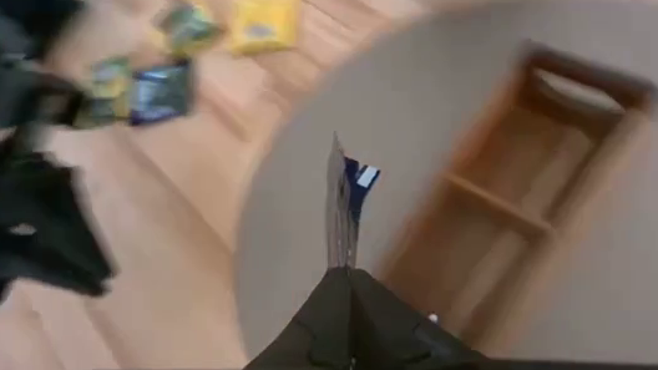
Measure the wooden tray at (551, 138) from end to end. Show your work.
Real span ≈ 16.5 cm
Endpoints: (438, 315), (595, 66)
Span in pixels = √((595 − 438)² + (315 − 66)²) = 294 px
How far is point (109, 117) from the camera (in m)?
0.421
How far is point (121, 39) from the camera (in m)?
0.448
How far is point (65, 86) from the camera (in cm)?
23.3
